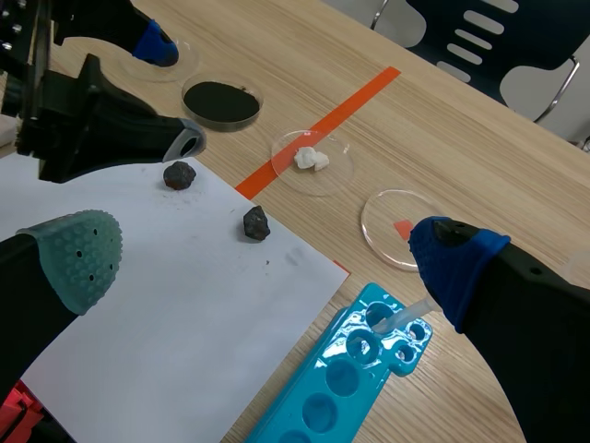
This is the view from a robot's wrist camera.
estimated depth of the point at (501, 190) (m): 0.41
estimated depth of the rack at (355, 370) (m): 0.20
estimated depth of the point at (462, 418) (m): 0.27
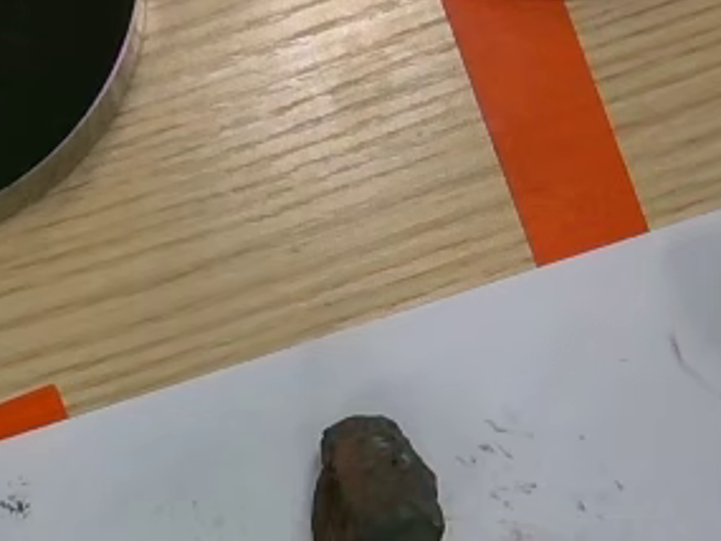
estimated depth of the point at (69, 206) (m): 0.17
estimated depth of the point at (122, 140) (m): 0.17
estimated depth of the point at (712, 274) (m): 0.18
